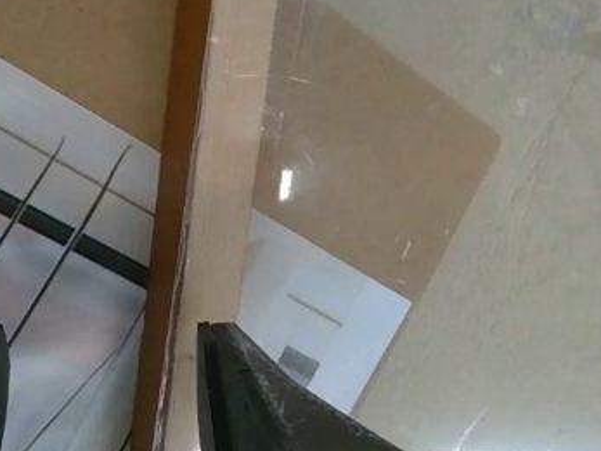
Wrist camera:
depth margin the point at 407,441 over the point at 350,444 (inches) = 5.7
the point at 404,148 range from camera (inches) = 8.2
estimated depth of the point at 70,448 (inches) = 6.8
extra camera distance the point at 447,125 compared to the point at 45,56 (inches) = 2.5
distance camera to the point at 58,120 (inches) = 6.2
